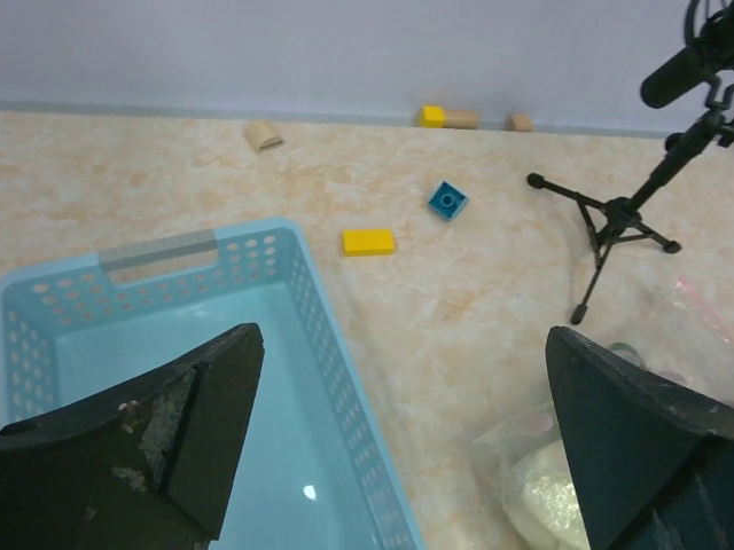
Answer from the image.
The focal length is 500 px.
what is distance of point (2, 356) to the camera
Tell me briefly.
The estimated depth of point (2, 356) from the camera is 12.6 inches.

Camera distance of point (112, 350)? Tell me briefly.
The estimated depth of point (112, 350) from the camera is 16.2 inches.

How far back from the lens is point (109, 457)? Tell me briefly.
Along the camera's viewing axis, point (109, 457) is 3.0 inches out.

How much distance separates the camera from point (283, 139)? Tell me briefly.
In camera coordinates, point (283, 139) has a depth of 22.3 inches.

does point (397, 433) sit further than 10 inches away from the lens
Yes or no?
yes

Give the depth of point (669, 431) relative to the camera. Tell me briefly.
Measured from the camera, point (669, 431) is 3.0 inches away.

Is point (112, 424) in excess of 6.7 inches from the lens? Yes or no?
no

